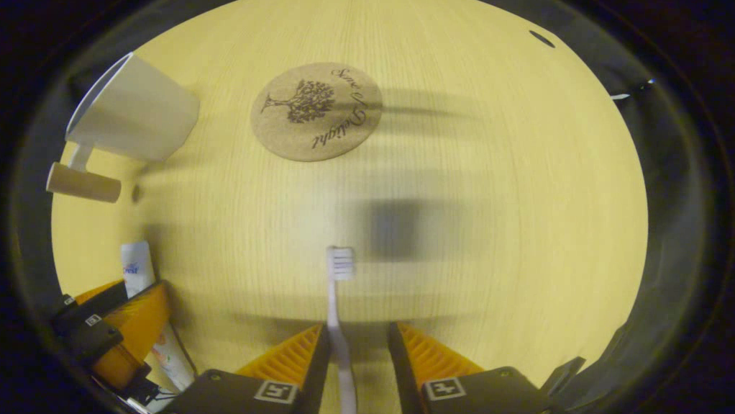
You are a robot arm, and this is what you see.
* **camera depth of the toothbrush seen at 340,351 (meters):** 0.124
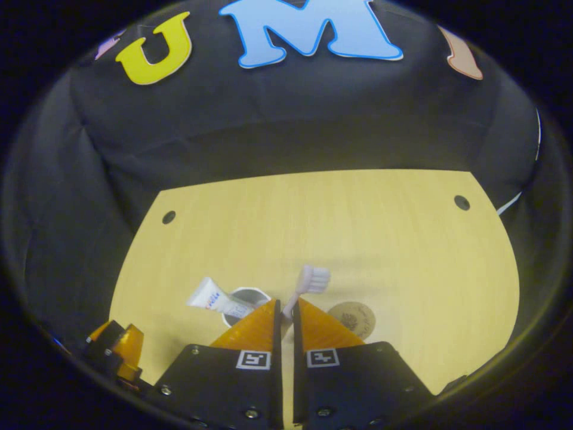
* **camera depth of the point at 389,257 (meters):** 0.330
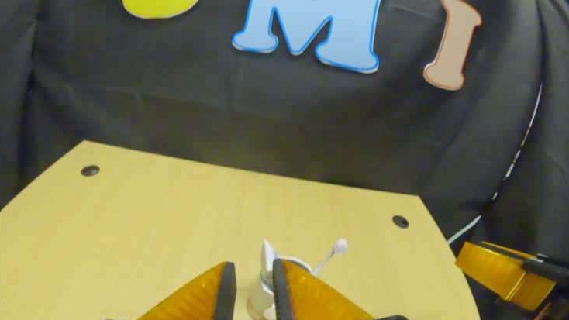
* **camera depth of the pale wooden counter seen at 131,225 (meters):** 0.444
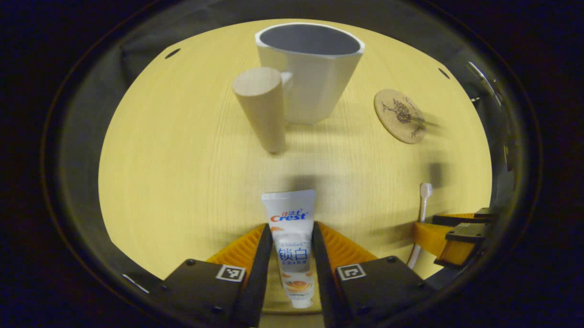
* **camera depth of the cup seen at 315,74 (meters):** 0.081
